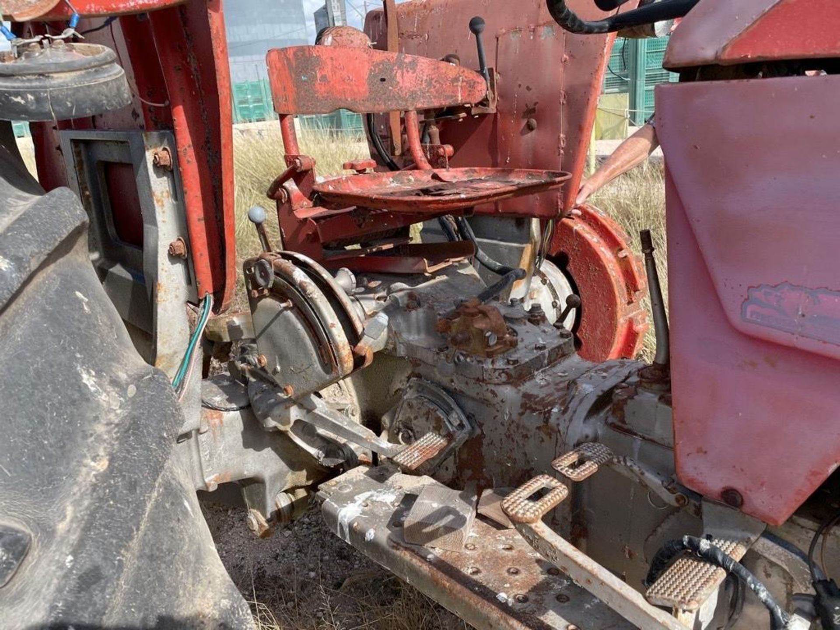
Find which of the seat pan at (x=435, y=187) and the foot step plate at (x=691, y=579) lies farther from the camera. seat pan
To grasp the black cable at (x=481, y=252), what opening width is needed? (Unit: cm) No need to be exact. 2
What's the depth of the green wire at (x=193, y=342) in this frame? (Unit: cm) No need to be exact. 168
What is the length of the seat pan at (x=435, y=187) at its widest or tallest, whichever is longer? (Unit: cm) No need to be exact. 40
